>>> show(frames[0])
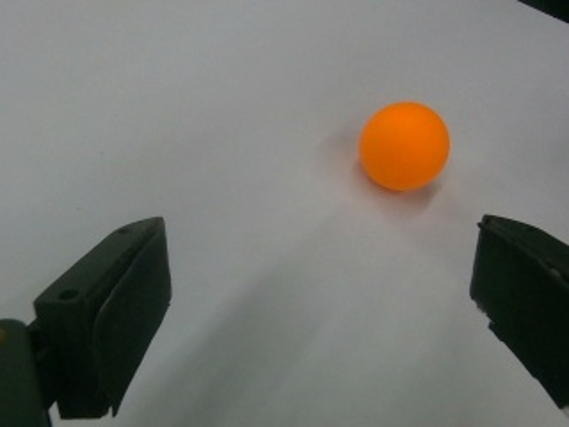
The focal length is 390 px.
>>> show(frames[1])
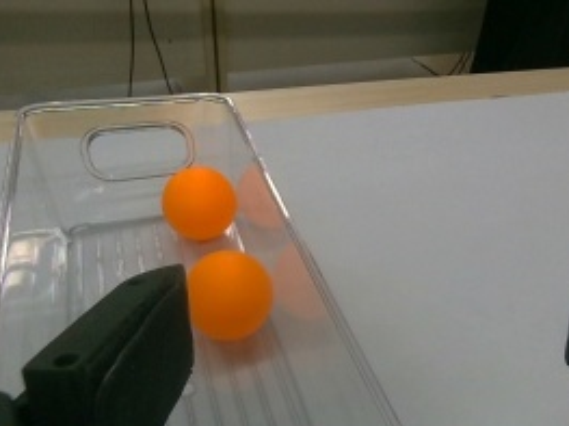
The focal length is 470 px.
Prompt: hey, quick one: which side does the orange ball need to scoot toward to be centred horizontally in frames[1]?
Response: right

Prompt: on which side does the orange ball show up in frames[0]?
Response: right

